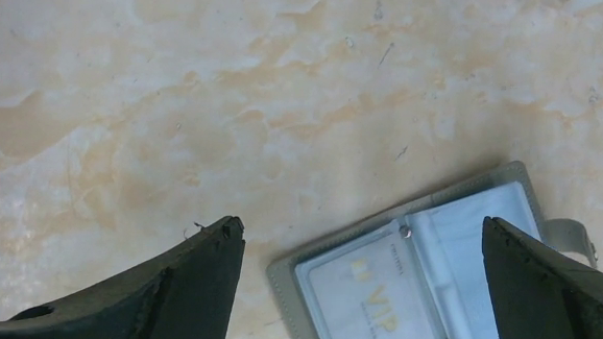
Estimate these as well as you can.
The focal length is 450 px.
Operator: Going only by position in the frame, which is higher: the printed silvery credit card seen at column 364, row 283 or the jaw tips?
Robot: the jaw tips
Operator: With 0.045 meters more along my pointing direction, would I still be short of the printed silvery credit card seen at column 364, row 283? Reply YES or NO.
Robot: NO
